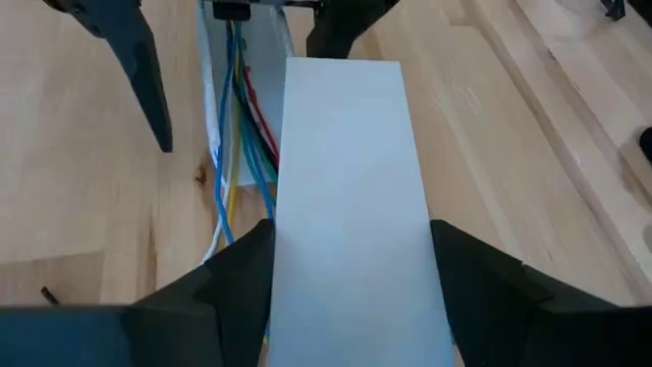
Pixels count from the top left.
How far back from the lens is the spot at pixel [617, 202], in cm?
22.3
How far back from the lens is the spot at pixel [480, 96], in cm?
25.2
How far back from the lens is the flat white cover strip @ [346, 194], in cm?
10.1
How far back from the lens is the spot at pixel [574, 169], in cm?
23.1
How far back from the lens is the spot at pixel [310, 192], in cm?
10.1
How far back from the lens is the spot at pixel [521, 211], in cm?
20.7
